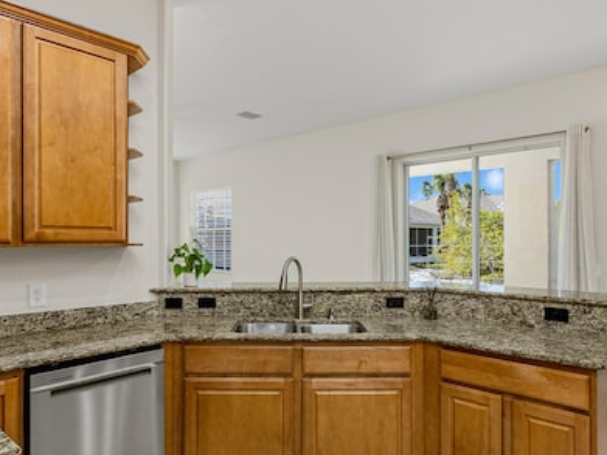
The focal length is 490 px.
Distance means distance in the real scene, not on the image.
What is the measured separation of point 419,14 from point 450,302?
1.90 meters

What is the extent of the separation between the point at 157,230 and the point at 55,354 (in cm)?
115

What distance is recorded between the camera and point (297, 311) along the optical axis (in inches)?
111

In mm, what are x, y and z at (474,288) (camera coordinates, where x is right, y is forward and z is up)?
(995, 2836, -355)

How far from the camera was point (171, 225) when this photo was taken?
304 cm

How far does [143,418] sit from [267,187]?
211 inches

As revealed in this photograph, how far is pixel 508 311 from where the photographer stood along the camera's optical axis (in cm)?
262

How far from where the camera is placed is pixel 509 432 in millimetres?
2047

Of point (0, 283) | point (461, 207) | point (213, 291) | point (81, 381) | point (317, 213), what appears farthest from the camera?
point (317, 213)

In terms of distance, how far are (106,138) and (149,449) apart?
1.50 meters

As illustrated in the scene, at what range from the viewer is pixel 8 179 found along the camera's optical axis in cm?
209

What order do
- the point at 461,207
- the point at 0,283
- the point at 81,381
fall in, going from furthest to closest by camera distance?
the point at 461,207 → the point at 0,283 → the point at 81,381

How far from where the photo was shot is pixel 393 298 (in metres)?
2.94

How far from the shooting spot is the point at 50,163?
222 cm

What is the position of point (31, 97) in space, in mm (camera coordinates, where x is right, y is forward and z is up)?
(-1211, 2162, 579)

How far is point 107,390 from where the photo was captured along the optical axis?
2.03 metres

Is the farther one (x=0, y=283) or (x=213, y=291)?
(x=213, y=291)

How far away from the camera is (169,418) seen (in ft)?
7.52

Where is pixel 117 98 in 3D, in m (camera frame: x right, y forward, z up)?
(-0.94, 2.46, 0.65)

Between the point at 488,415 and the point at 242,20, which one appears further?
the point at 242,20

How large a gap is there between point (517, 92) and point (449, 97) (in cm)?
66

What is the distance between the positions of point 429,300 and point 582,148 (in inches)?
96.1

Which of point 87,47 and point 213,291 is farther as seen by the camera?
point 213,291
